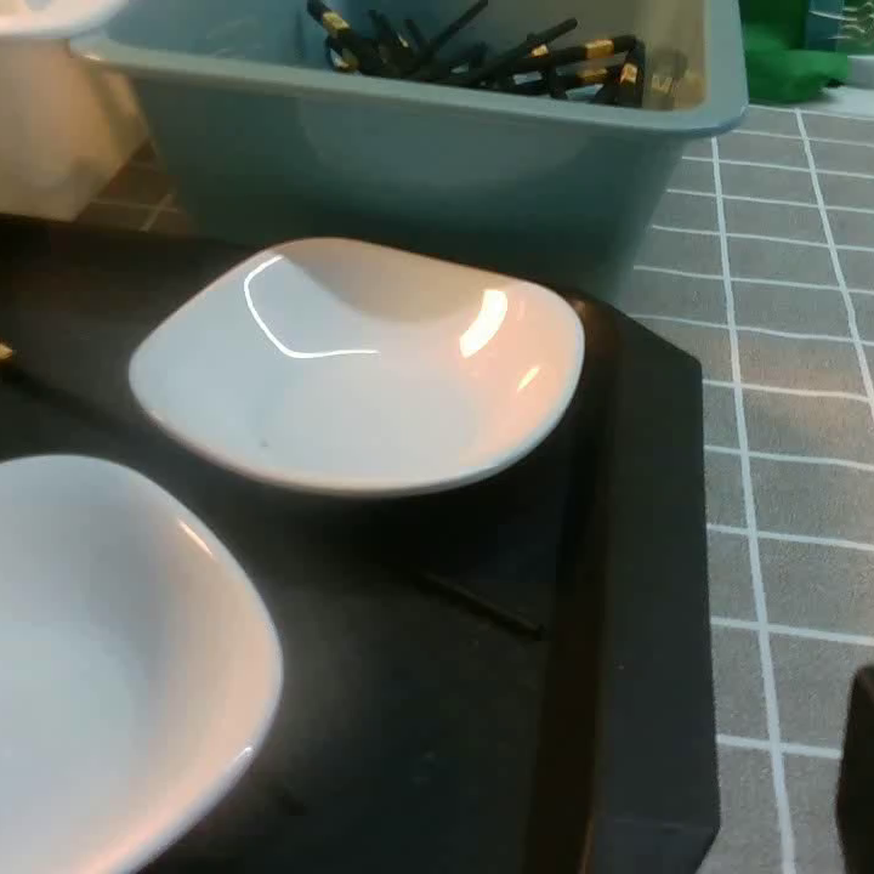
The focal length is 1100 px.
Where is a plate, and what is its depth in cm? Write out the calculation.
Pixel: (363, 372)
Opposite edges: (160, 326), (557, 419)
Size in pixels = sqrt((557 - 160)^2 + (419 - 326)^2) = 408 px
Physical size: about 12.8 cm
Distance from the camera = focal length * physical size / size in pixels = 1100 * 12.8 / 408 = 34.5 cm
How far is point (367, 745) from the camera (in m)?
0.264
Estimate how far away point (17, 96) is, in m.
0.390
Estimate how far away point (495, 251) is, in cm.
41.4
